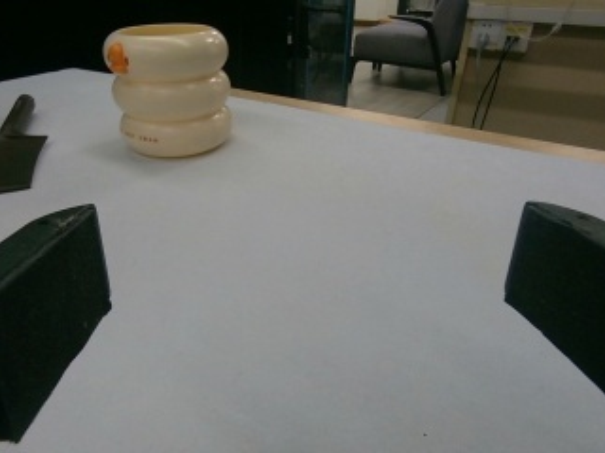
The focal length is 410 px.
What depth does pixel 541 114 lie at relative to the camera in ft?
4.430

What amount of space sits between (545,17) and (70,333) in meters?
1.543

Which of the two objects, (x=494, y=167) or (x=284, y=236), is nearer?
(x=284, y=236)

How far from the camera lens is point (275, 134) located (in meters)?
0.415

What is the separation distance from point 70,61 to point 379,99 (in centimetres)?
229.0

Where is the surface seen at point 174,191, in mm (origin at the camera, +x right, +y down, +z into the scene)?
(-96, -26, 304)

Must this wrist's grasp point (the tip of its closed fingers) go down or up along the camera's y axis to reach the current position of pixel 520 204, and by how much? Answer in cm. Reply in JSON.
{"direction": "up", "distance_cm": 2.4}

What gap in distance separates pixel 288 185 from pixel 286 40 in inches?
56.15

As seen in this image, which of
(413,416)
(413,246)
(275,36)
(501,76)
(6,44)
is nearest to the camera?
(413,416)

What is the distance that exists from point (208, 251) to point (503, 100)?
56.38 inches

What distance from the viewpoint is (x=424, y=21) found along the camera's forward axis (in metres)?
2.972

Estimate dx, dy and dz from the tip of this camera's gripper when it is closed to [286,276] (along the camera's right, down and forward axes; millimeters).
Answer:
(-11, 19, 110)

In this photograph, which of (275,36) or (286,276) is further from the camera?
(275,36)

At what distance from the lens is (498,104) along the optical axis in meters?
1.414

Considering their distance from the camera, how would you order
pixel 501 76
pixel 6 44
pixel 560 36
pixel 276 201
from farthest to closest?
pixel 501 76 → pixel 560 36 → pixel 6 44 → pixel 276 201

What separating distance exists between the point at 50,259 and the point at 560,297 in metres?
0.095

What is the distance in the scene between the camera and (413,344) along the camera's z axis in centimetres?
18.3

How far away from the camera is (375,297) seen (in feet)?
0.686

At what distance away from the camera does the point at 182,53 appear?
31.3 cm

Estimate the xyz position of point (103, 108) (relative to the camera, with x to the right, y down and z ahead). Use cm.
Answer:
(-24.4, -14.5, 48.6)

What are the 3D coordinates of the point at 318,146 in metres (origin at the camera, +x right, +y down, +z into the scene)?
(0.015, -0.076, 0.389)

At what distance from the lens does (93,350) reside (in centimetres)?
17.5

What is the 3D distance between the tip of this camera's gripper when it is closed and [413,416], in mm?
83

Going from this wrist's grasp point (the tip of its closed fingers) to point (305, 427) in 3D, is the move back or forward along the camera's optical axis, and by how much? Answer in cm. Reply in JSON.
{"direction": "forward", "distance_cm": 3.5}

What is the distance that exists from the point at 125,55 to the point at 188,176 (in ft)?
0.341

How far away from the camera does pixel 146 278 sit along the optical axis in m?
0.218

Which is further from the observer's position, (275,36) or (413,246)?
(275,36)
